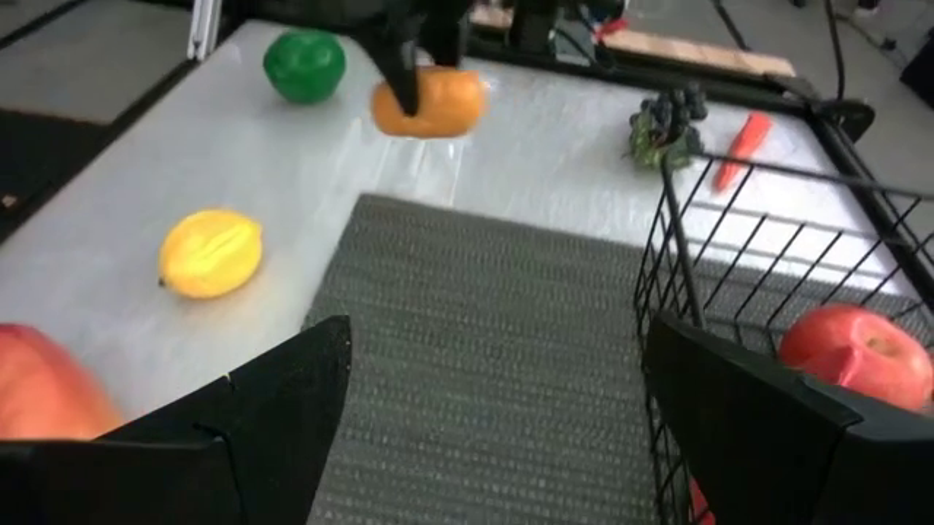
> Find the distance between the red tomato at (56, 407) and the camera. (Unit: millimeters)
around 219 mm
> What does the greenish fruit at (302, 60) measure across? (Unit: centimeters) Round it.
around 8 cm
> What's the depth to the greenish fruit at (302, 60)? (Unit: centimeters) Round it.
around 45 cm
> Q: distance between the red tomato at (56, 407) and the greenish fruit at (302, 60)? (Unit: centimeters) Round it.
around 35 cm
